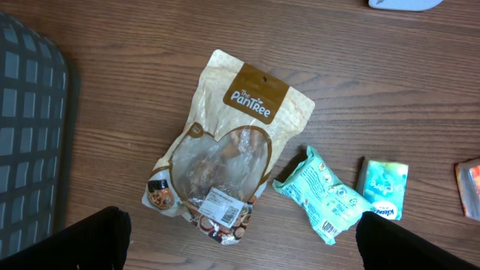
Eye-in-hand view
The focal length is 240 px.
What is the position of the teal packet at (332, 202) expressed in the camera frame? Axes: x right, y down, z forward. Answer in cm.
11.7, 8.6, 31.0
